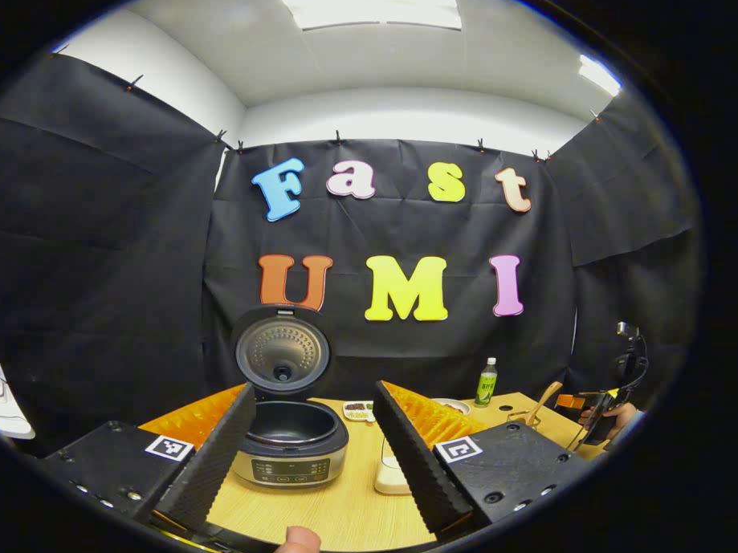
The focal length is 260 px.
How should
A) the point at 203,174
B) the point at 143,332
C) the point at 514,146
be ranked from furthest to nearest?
the point at 514,146
the point at 203,174
the point at 143,332

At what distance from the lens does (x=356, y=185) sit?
108.9 cm

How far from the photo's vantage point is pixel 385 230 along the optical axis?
1.049 m

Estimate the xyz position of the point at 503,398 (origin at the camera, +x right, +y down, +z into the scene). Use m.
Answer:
(0.534, 0.514, 0.766)

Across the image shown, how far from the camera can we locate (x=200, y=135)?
0.884m

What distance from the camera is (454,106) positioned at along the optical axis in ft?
4.545

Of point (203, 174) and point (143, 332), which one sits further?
point (203, 174)

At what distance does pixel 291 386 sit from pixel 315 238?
724mm

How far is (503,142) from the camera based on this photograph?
1.237 meters

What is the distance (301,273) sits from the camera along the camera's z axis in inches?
39.60

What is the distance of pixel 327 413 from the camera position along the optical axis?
0.420 m

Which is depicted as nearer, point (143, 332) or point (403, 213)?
point (143, 332)

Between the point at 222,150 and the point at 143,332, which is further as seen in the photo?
the point at 222,150

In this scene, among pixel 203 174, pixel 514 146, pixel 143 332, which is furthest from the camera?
pixel 514 146

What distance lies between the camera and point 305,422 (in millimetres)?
417

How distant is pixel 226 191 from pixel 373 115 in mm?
1130

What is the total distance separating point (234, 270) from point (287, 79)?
186.4cm

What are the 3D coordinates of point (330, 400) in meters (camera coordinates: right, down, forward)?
(-0.120, 0.509, 0.812)

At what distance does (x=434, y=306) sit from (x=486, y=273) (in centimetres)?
27.7

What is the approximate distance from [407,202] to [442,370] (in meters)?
0.804

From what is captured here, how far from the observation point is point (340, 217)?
1.055 metres

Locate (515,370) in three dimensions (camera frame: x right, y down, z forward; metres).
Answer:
(0.635, 0.441, 0.884)

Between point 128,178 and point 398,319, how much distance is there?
1.243 m
